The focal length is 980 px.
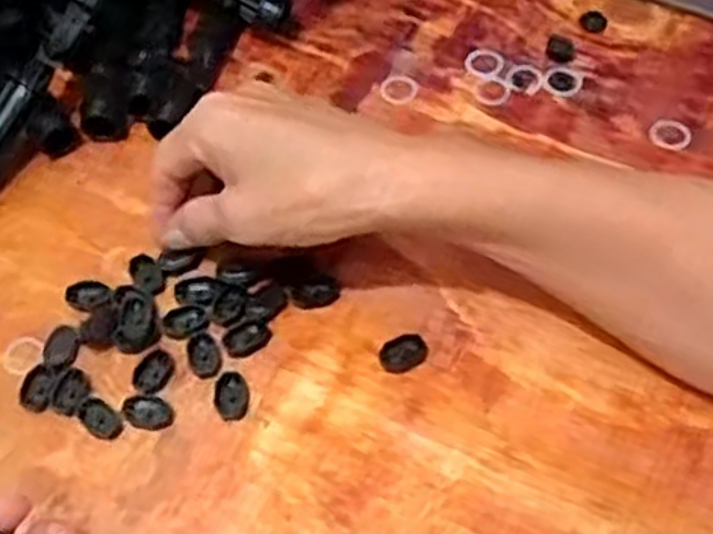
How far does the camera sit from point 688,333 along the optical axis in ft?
1.329

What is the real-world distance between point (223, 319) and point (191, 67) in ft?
0.529

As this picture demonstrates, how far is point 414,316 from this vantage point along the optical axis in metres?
0.464

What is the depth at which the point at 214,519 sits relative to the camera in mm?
415

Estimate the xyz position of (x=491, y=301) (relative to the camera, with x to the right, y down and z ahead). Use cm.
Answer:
(6.3, 1.6, 46.5)

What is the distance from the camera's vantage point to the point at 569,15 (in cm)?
56.6

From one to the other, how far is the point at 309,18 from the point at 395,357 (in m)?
0.230

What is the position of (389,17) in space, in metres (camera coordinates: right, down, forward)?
(0.019, -0.145, 0.572)

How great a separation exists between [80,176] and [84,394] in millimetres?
133

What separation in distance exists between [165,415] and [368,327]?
102 mm

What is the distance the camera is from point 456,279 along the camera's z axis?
0.472 metres

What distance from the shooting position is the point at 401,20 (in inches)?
22.46

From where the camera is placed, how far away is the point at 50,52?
517mm

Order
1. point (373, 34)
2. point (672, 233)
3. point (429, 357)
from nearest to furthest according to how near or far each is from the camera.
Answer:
1. point (672, 233)
2. point (429, 357)
3. point (373, 34)

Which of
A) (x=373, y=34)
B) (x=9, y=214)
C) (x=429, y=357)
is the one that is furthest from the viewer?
(x=373, y=34)

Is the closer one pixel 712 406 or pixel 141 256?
pixel 712 406

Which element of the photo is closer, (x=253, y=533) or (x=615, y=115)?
(x=253, y=533)

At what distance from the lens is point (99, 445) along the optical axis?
0.433 metres

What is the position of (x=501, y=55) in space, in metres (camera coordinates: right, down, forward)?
(0.081, -0.118, 0.553)

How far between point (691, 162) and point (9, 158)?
0.350 m

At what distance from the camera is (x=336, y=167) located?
40.9 cm

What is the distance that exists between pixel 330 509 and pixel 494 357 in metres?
0.102

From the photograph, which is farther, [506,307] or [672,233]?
[506,307]
